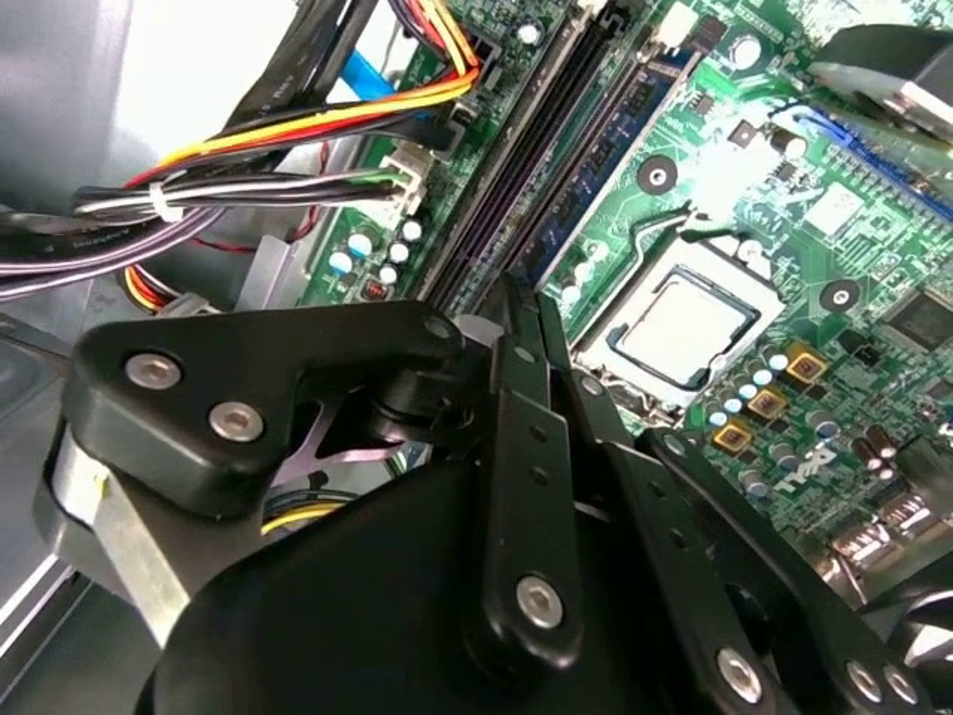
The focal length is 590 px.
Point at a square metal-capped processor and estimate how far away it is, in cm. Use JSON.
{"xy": [690, 313], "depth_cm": 19.6}
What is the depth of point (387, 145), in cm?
18.0
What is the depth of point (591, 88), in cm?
16.4
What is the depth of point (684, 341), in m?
0.201
